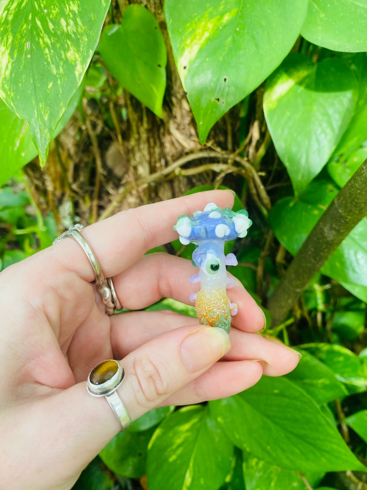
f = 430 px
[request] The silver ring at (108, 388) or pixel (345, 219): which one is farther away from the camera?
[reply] Pixel (345, 219), it's more distant.
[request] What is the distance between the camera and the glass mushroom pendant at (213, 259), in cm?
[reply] It's roughly 14.0 cm from the lens.
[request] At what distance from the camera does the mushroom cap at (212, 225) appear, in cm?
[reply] Looks like 13.7 cm.
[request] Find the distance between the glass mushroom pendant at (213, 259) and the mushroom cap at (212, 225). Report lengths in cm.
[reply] That's roughly 1.1 cm.
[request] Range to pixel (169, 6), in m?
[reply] Its depth is about 0.135 m.
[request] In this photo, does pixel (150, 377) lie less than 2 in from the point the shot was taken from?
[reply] No.
